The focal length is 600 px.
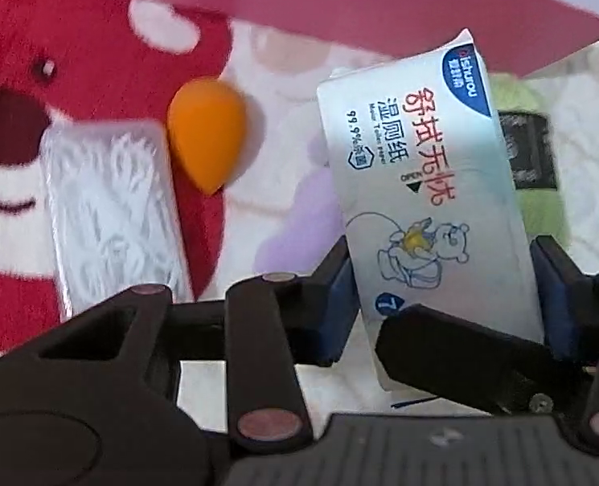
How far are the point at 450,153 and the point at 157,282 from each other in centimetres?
16.0

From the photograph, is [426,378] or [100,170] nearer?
[426,378]

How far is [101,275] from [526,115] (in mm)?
219

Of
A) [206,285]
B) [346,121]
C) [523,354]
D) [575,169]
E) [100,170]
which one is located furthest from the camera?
[575,169]

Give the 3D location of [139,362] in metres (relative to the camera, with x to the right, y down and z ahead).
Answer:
(-0.022, 0.017, 0.080)

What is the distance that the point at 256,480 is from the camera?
0.196ft

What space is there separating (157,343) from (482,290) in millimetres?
77

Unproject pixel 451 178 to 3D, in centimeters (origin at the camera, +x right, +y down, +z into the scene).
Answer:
(3.5, -1.5, 13.5)

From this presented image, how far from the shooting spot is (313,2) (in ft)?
0.926

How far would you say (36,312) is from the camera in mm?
251

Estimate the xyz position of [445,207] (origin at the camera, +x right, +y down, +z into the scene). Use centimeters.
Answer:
(3.4, -0.8, 13.6)

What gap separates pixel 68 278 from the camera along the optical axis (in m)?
0.240

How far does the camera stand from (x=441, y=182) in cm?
13.6

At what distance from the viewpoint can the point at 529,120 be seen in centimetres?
28.6

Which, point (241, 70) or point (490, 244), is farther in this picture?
point (241, 70)

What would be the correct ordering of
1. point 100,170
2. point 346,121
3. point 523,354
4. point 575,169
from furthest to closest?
point 575,169
point 100,170
point 346,121
point 523,354

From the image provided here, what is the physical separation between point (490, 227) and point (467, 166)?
0.015 meters

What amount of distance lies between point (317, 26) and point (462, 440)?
28.3cm

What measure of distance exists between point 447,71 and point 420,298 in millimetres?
53

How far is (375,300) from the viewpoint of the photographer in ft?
0.460

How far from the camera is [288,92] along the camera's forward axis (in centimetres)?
31.6

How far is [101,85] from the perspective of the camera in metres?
0.275
